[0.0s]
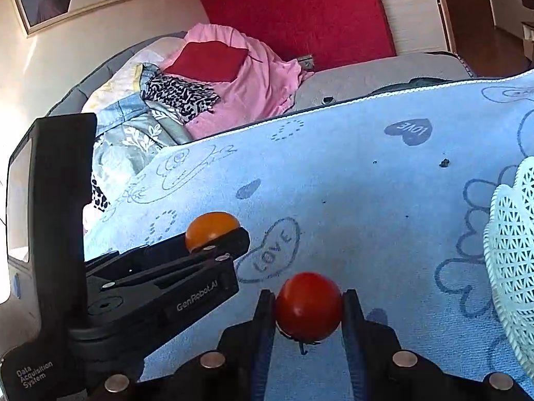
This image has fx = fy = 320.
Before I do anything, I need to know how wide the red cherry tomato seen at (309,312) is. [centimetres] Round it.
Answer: 3 cm
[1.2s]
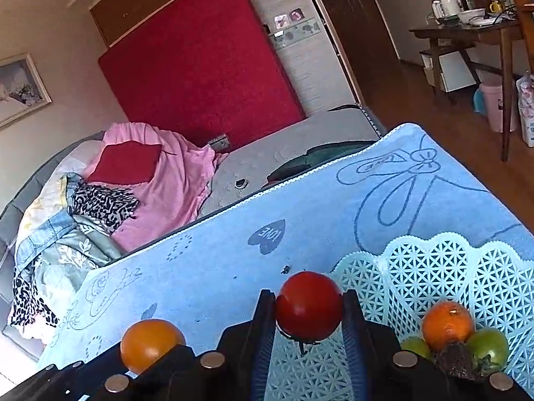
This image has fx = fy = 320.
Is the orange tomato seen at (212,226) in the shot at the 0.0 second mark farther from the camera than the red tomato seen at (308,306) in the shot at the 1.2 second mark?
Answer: yes
